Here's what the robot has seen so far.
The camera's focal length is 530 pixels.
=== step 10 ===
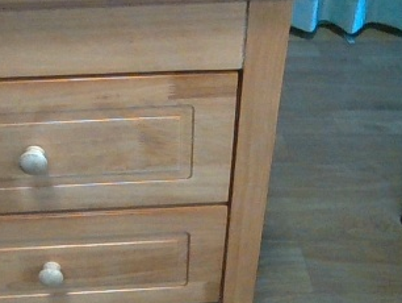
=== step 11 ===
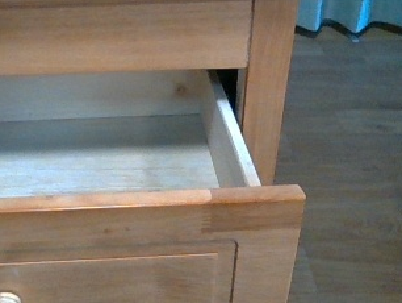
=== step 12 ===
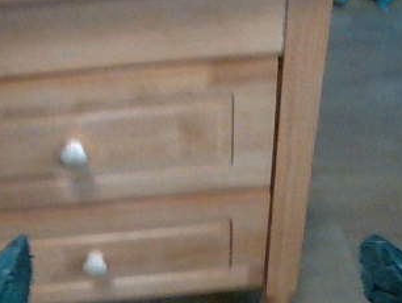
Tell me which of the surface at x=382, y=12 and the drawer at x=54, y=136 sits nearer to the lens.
drawer at x=54, y=136

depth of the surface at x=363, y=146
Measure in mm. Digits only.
1033

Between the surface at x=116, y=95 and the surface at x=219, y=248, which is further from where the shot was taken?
surface at x=219, y=248

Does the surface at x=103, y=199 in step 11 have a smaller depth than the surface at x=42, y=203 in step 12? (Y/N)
Y

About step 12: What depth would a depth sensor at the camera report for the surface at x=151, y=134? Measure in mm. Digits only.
476

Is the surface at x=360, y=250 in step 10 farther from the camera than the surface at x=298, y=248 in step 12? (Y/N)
Y

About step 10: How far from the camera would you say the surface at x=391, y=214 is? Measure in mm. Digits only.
955

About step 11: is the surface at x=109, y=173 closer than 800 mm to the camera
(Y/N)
Y

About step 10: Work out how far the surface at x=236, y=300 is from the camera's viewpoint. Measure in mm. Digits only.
630

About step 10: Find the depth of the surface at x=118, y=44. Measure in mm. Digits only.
424

